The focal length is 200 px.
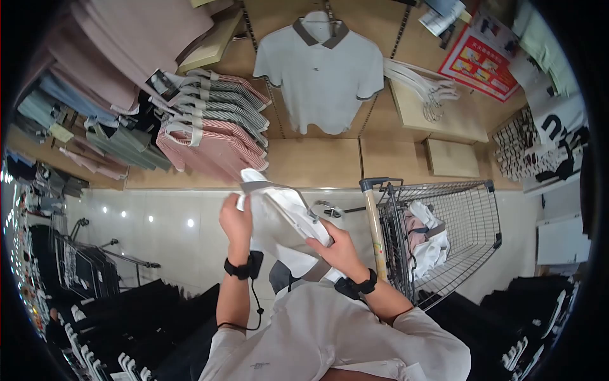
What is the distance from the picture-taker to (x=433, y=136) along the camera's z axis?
1.252 metres

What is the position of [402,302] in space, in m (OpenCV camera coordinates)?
(0.235, 0.254, 0.345)

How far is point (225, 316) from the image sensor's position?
0.343m

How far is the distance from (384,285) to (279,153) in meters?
1.227

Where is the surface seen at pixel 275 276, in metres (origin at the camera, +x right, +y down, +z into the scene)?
(-0.091, 0.328, 0.687)

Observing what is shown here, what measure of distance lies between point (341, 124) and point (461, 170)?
116.3cm

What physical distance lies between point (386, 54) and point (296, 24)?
414 millimetres

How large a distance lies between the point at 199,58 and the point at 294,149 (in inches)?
43.80

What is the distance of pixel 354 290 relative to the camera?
1.292 ft

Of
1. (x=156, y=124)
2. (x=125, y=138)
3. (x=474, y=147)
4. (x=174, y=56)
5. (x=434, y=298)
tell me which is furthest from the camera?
(x=474, y=147)

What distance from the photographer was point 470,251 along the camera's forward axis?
0.716m

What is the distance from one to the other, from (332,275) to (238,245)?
0.757 ft

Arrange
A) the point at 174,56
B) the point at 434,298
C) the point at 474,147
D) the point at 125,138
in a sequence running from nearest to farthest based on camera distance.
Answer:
1. the point at 174,56
2. the point at 434,298
3. the point at 125,138
4. the point at 474,147

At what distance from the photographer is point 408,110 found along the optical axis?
2.190 ft

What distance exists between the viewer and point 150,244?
149.9cm

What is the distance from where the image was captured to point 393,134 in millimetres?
1355

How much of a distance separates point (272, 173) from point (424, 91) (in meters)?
1.105

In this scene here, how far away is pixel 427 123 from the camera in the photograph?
0.658 meters

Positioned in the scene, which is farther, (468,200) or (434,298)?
(468,200)

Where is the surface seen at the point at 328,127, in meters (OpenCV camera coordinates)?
(0.170, -0.374, 1.112)

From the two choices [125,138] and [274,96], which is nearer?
[125,138]

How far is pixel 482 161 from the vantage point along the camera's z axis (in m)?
1.210

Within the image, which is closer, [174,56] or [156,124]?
[174,56]
